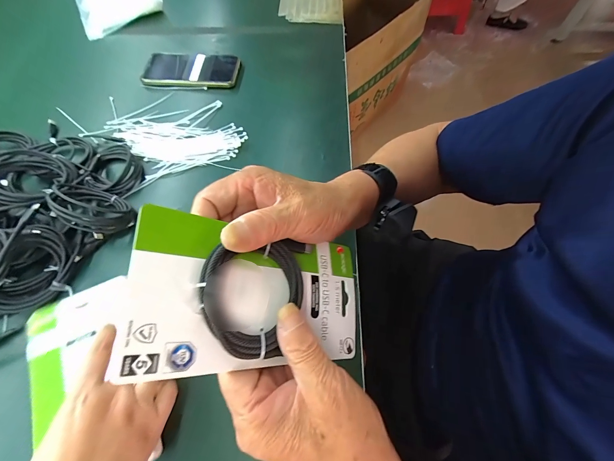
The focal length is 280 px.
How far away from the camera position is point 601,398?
0.173 m

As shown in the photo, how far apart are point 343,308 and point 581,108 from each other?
242mm

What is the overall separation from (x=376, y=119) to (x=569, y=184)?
136.0 centimetres

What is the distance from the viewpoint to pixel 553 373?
0.672ft

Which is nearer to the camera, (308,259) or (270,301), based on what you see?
(270,301)

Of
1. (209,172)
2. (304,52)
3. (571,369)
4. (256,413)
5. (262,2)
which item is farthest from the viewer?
(262,2)

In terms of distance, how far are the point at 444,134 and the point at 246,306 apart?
315mm

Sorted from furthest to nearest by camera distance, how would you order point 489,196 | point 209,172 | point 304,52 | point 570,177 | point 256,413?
1. point 304,52
2. point 209,172
3. point 489,196
4. point 570,177
5. point 256,413

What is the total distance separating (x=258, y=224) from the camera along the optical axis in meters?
0.187

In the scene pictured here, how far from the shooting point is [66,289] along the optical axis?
0.329 m

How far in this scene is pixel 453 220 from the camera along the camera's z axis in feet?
2.169

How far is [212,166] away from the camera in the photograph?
16.23 inches

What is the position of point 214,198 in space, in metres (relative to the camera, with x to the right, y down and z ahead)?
(-0.066, -0.023, 0.204)

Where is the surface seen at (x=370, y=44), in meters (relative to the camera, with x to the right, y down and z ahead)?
(0.222, -0.652, 0.997)

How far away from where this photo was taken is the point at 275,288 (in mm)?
212

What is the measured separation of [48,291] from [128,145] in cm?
21.8

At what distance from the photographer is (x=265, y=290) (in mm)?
207

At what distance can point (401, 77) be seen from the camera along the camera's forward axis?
135.3cm

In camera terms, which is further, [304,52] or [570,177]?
[304,52]

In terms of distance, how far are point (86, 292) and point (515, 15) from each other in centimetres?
248.8

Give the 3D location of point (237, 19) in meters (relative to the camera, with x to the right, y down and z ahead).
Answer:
(-0.299, -0.906, 1.222)

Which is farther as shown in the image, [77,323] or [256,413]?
[77,323]

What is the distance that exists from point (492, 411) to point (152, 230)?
1.093 ft
